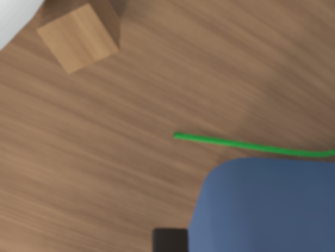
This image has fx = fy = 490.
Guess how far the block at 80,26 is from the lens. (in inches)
8.2
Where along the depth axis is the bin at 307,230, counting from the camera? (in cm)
26.9
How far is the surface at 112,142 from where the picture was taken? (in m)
0.294
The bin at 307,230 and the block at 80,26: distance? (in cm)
16.7
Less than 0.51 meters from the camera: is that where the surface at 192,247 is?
yes
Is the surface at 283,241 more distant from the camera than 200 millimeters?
yes
